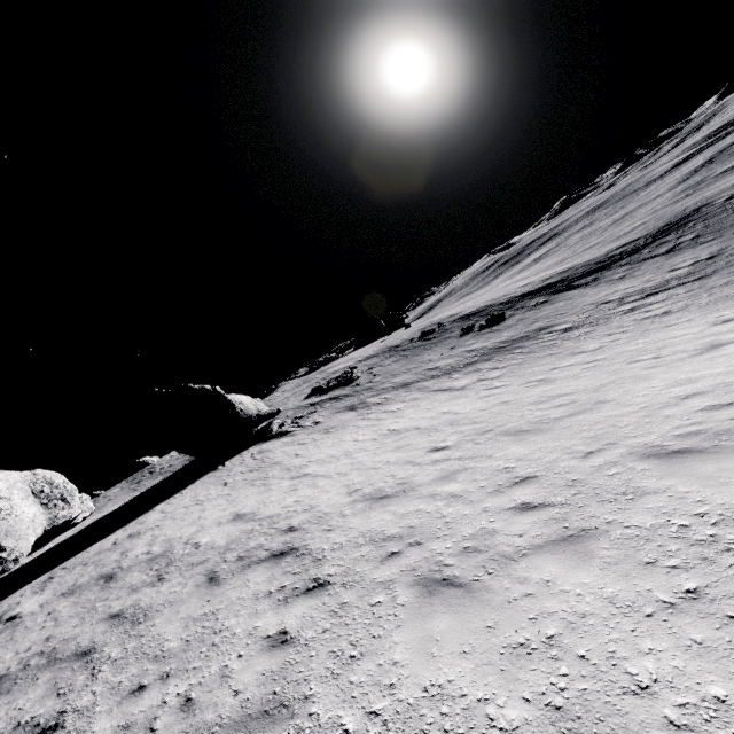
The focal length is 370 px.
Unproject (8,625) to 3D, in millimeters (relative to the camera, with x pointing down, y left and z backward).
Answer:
(7559, 10475, -10727)

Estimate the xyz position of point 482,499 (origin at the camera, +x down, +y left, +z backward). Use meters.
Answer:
(2.47, -2.15, -6.84)

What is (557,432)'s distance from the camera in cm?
878

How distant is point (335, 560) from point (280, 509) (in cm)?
475

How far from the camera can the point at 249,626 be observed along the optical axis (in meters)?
5.81

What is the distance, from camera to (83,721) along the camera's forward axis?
206 inches

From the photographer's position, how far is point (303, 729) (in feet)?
12.0

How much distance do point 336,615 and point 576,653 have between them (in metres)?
3.17

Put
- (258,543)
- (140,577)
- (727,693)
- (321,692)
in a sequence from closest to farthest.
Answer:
1. (727,693)
2. (321,692)
3. (258,543)
4. (140,577)

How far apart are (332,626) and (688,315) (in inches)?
733

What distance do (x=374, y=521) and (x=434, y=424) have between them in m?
7.01

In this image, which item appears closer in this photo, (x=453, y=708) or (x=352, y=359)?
(x=453, y=708)

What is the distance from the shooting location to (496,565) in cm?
486

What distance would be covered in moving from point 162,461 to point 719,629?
124ft

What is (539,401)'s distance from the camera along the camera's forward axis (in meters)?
12.0

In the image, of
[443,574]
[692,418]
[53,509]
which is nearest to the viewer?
[443,574]

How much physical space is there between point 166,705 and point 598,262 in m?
43.6

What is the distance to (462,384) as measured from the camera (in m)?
20.1

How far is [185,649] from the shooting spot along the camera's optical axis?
5.93 m

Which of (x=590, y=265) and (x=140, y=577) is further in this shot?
(x=590, y=265)

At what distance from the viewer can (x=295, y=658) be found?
15.4 ft

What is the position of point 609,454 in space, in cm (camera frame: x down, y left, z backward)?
(158, -436, -659)

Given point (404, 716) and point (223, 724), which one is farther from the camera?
point (223, 724)
